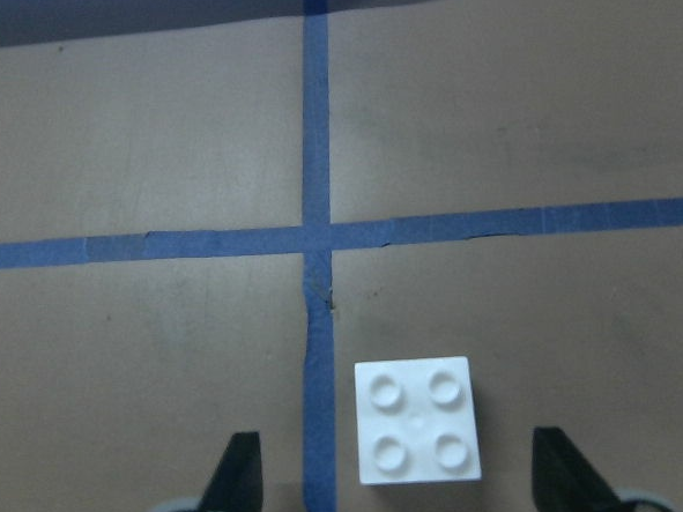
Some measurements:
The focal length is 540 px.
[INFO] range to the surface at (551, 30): 0.203 m
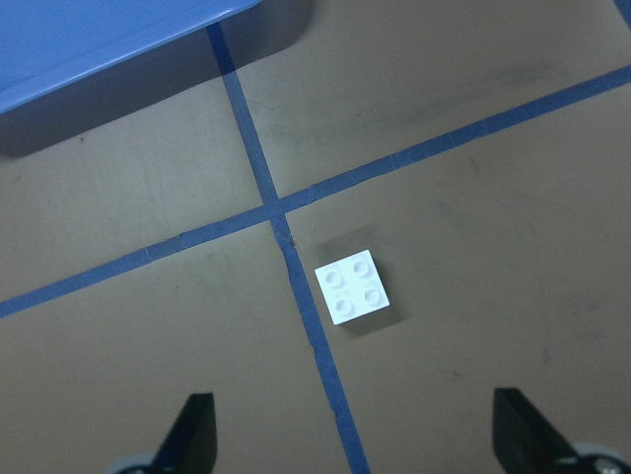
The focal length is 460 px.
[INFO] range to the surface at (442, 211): 0.264 m
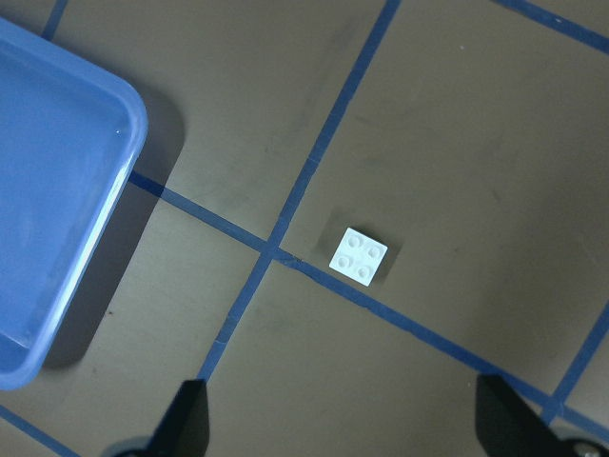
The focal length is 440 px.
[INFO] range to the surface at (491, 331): 0.324 m
